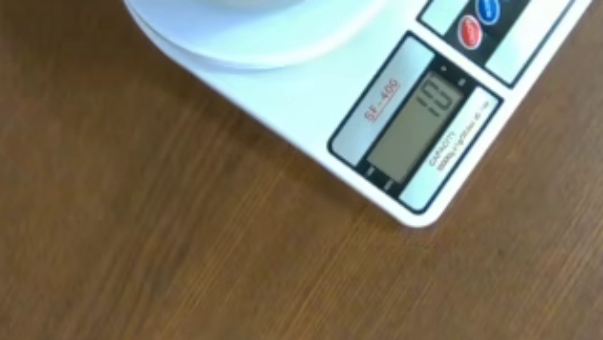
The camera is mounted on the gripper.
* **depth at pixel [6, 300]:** 31.7 centimetres
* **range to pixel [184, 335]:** 30.6 centimetres
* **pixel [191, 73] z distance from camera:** 32.2 centimetres
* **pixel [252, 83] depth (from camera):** 29.1 centimetres
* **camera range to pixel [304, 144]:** 28.9 centimetres
